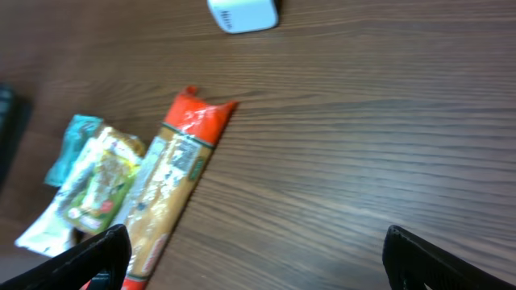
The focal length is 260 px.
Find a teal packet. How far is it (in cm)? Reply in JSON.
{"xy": [83, 125], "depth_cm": 42.6}
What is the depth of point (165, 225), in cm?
32.2
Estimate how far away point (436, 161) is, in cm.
24.5
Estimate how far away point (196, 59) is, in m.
0.411
